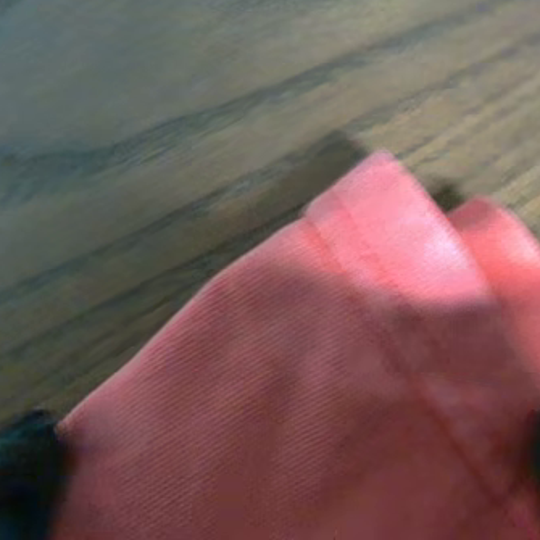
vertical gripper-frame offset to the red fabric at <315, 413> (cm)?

up by 0.4

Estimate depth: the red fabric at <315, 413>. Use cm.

9.5

